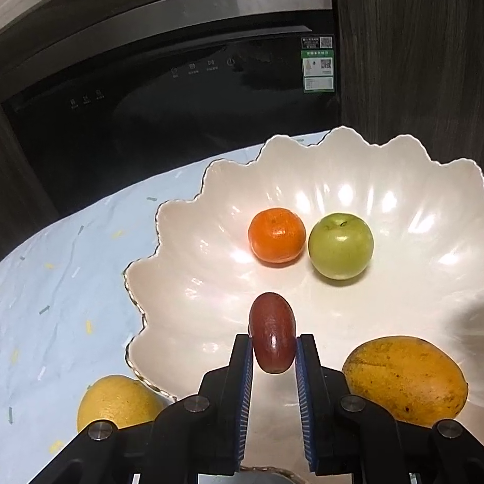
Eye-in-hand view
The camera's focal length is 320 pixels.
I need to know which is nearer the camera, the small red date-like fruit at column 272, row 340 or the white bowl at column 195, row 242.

the small red date-like fruit

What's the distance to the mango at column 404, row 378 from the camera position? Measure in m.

around 0.147 m

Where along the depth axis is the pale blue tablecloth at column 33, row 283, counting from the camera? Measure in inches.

around 11.1 in

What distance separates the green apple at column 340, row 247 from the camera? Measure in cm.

around 21.1 cm

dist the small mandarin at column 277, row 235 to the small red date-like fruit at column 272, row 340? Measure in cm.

around 13.3 cm

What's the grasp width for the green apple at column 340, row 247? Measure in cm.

around 4.7 cm

